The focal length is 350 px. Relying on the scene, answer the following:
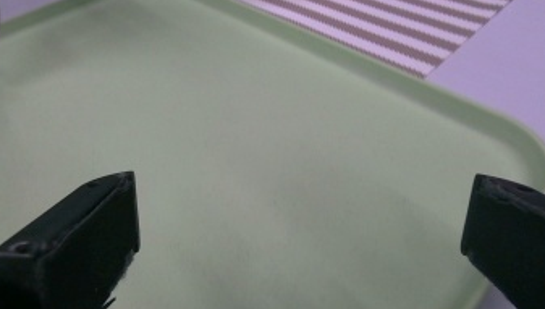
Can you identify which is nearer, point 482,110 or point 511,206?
point 511,206

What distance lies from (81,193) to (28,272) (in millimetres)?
22

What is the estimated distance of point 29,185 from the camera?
182 mm

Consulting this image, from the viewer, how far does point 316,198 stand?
0.163 meters

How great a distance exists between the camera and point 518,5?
0.274 m

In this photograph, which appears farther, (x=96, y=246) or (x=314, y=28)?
(x=314, y=28)

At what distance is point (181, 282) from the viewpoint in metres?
0.140

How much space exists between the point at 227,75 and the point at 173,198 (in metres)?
0.100

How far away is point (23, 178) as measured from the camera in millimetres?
186

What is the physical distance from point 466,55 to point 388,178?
4.93 inches

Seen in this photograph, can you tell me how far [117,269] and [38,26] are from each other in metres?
0.325

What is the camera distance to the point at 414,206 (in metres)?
0.156

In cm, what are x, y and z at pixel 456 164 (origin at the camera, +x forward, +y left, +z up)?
(17.0, -8.8, -0.5)

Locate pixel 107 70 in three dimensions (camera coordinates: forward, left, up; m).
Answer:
(0.251, 0.119, 0.061)

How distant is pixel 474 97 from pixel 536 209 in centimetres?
15.6

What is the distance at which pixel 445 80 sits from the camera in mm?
219

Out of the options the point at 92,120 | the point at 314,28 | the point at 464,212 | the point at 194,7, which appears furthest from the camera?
the point at 194,7

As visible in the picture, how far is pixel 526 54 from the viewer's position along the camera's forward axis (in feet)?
0.760

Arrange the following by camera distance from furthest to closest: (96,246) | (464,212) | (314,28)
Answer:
(314,28)
(464,212)
(96,246)

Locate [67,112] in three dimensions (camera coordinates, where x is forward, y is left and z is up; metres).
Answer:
(0.222, 0.132, 0.027)

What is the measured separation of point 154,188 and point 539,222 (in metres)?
0.153

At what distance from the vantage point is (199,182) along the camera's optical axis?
17.5 centimetres

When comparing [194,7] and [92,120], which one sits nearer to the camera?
[92,120]
